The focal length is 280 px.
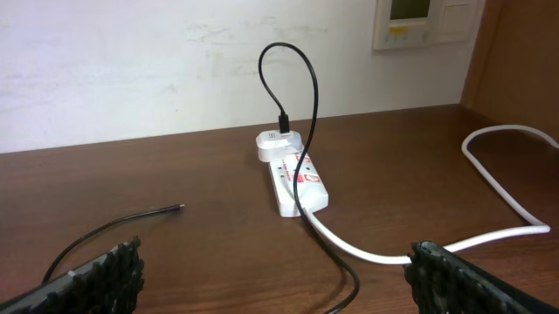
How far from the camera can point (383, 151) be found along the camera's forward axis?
1.645 feet

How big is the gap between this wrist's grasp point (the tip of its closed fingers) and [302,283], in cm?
20.6

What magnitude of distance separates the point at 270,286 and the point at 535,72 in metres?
0.593

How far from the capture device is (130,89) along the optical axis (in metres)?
0.551

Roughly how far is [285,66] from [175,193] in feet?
1.088

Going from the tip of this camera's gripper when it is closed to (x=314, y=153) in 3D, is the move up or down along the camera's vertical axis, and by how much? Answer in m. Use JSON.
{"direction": "up", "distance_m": 0.041}

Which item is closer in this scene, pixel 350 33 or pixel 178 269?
pixel 178 269

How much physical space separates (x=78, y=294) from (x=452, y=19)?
726mm

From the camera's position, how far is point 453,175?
423 millimetres

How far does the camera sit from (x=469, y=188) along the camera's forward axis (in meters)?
0.394

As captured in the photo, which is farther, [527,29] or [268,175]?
[527,29]

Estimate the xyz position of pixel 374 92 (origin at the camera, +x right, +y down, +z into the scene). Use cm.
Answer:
(22.0, -14.4, 64.1)

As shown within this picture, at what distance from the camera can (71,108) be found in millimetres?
551

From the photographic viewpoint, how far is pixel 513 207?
1.162 feet

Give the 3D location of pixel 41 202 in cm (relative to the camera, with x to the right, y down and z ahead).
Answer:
(-34.9, 6.9, 41.5)

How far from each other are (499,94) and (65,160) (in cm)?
87.5

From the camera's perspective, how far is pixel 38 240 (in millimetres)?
348

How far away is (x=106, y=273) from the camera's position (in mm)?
76

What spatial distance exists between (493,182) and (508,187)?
1.9 centimetres

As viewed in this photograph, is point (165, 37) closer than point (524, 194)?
No

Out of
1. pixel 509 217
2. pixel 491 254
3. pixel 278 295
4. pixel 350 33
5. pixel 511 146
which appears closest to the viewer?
pixel 278 295

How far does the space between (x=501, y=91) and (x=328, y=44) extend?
37.2 cm

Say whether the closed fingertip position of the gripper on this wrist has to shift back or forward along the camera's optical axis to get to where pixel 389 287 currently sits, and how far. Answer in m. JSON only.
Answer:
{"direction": "forward", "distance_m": 0.174}

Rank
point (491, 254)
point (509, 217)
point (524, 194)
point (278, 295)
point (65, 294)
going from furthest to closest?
point (524, 194)
point (509, 217)
point (491, 254)
point (278, 295)
point (65, 294)

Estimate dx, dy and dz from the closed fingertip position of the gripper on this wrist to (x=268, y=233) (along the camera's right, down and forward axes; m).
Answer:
(-0.010, 0.057, 0.245)

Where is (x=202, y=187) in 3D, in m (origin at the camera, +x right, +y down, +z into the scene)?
(-0.113, 0.046, 0.429)

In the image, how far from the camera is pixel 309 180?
15.14 inches
